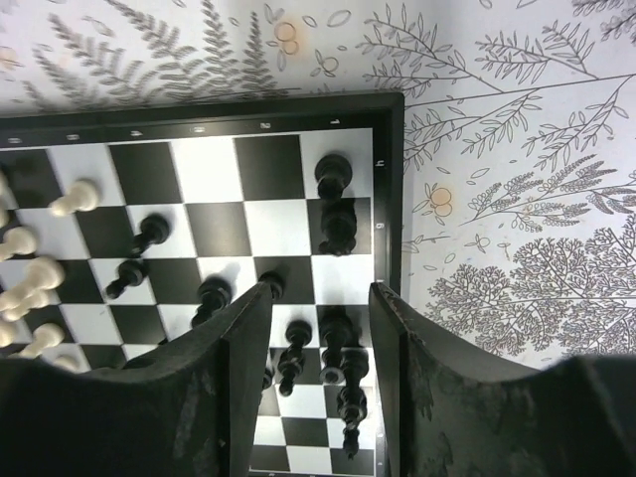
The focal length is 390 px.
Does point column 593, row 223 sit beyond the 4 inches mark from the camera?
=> Yes.
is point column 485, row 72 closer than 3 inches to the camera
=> No.
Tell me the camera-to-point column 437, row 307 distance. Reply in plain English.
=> Point column 437, row 307 has a depth from the camera of 9.2 inches.
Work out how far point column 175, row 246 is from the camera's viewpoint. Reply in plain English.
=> In camera coordinates, point column 175, row 246 has a depth of 8.3 inches.
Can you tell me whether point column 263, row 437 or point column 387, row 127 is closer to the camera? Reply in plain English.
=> When point column 263, row 437 and point column 387, row 127 are compared by distance to the camera, the closer is point column 387, row 127.
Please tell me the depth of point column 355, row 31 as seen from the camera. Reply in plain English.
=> Point column 355, row 31 appears at a camera distance of 6.7 inches.
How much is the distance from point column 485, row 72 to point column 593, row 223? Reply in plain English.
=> Taking depth into account, point column 485, row 72 and point column 593, row 223 are 3.9 inches apart.
